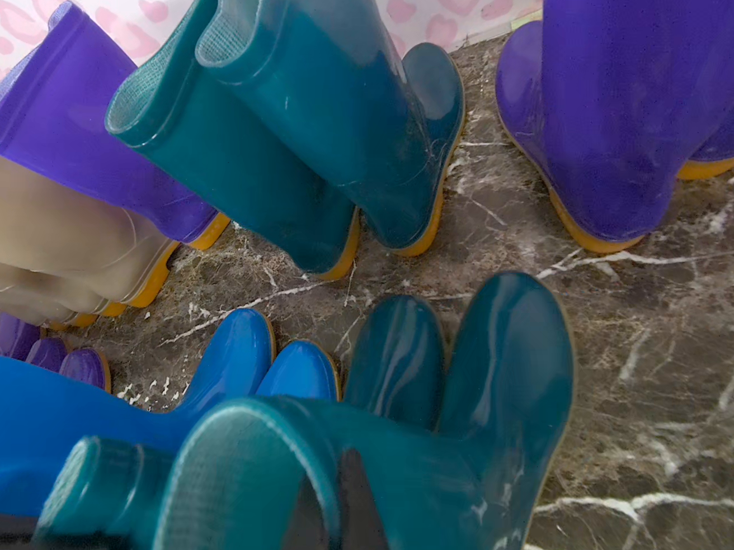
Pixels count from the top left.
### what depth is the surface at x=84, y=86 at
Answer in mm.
The camera is 338 mm from the surface at x=84, y=86.

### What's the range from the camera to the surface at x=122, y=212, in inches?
Estimated at 18.2 in.

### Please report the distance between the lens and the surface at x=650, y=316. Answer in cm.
Looks like 31.6 cm.

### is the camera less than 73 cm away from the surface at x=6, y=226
Yes

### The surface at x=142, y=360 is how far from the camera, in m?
Approximately 0.495 m.

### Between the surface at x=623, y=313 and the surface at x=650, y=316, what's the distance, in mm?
My estimate is 17 mm.

